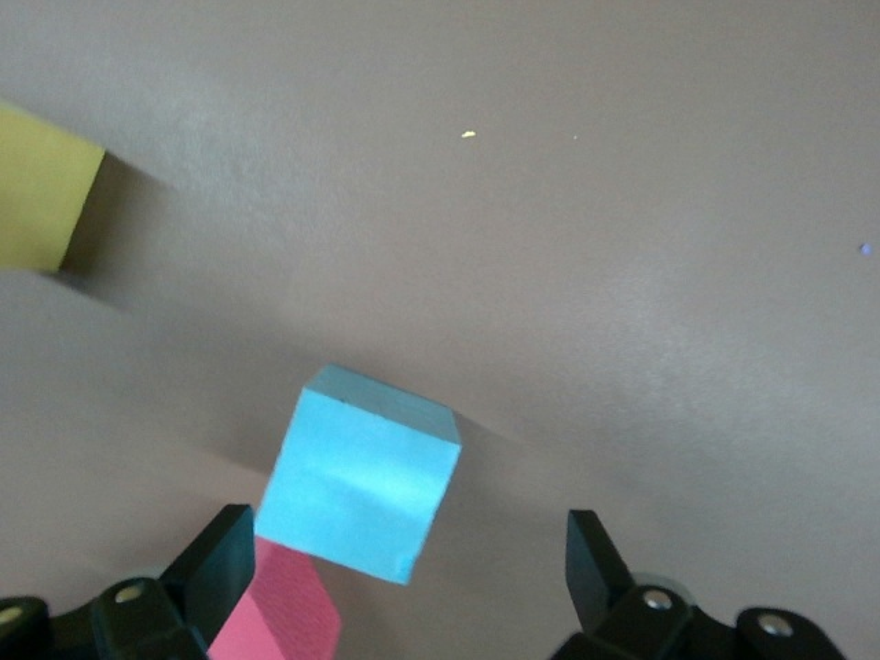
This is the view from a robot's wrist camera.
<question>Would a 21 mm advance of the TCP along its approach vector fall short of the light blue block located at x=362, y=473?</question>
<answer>yes</answer>
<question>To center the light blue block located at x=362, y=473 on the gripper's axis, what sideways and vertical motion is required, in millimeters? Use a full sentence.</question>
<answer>Lining the jaws up with the light blue block located at x=362, y=473 requires a translation of 20 mm left and 9 mm up.</answer>
